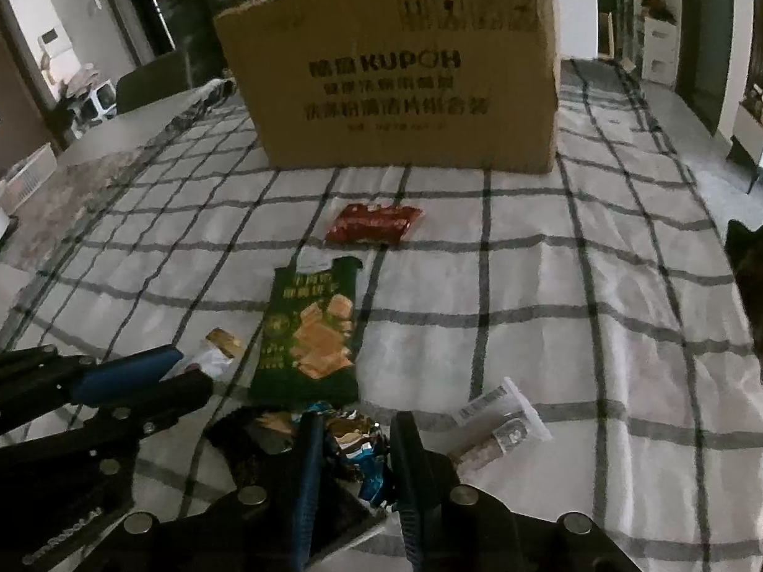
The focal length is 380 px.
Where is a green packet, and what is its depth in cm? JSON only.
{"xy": [307, 356], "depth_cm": 17.3}
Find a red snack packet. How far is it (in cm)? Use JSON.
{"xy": [362, 221], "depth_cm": 22.0}
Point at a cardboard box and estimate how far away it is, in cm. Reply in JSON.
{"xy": [431, 65], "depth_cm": 19.8}
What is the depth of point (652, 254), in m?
0.18
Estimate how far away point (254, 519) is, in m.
0.07
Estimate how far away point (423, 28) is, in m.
0.18
